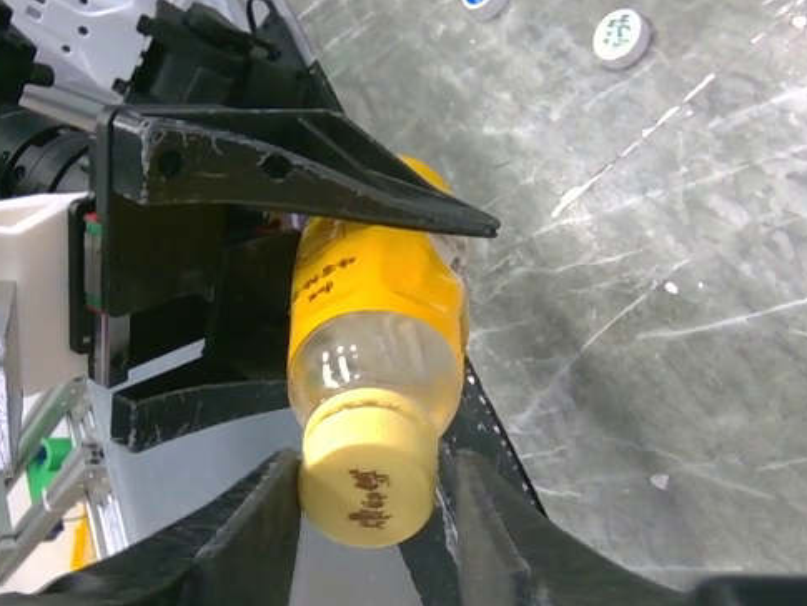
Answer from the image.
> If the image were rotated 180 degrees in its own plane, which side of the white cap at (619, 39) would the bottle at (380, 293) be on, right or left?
Right.
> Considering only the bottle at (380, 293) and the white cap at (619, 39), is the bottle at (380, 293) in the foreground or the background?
The foreground.
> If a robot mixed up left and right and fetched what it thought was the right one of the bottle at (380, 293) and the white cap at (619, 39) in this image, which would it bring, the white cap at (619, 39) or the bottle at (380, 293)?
The bottle.
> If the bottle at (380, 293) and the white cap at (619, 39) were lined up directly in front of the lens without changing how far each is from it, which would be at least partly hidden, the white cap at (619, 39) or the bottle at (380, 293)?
The white cap.
